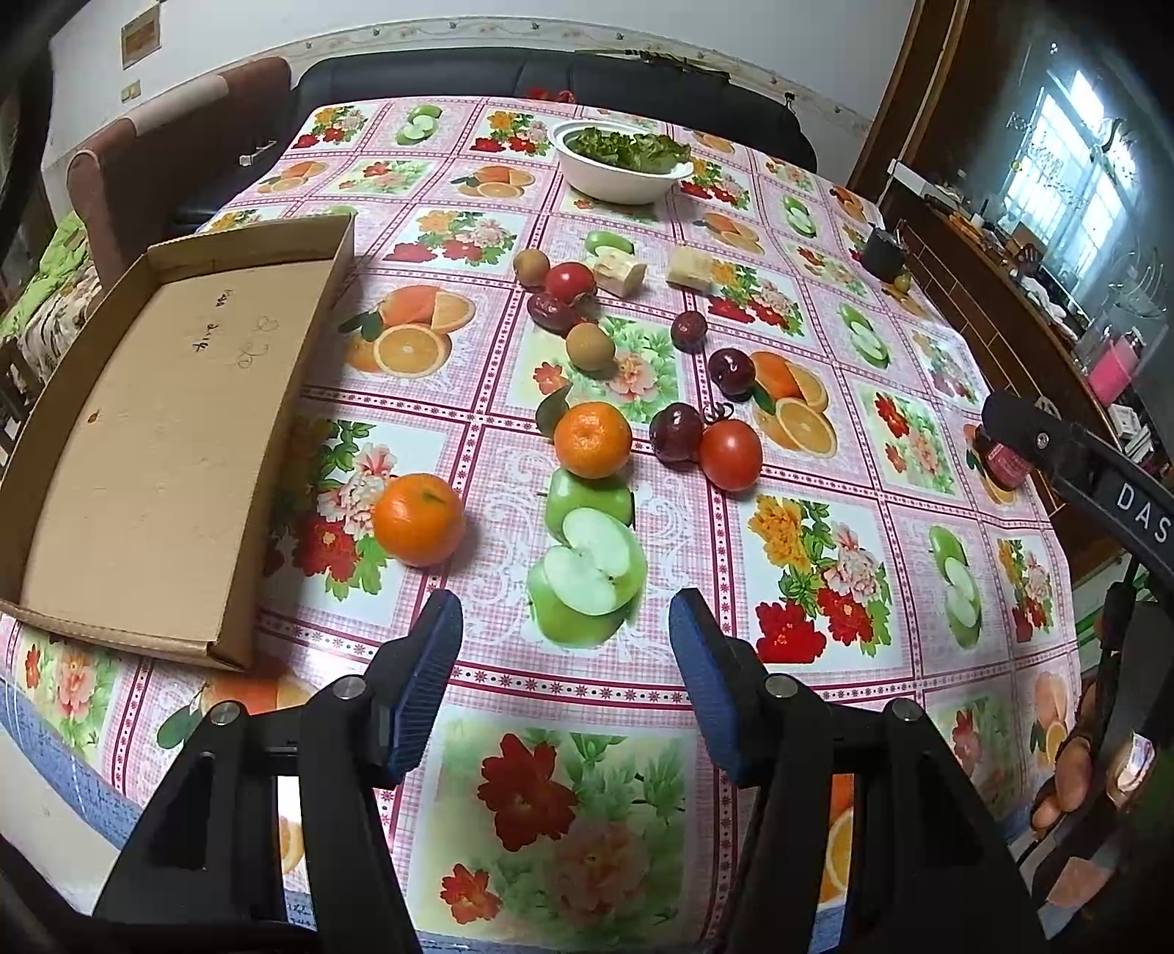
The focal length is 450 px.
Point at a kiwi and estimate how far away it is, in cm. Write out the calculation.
Location: (590, 346)
Edges: (570, 330), (607, 366)
Span in the image = √((607 − 570)² + (366 − 330)²) = 52 px
Actual span ≈ 2.8 cm
Distance = focal length × actual span ÷ span in the image = 450 × 2.8 ÷ 52 = 24.2 cm
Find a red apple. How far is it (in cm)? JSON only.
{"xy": [569, 282], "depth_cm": 25.8}
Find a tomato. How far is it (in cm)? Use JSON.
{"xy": [729, 453], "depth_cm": 20.0}
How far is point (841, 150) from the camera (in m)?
1.100
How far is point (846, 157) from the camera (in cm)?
111.4
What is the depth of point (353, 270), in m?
0.276
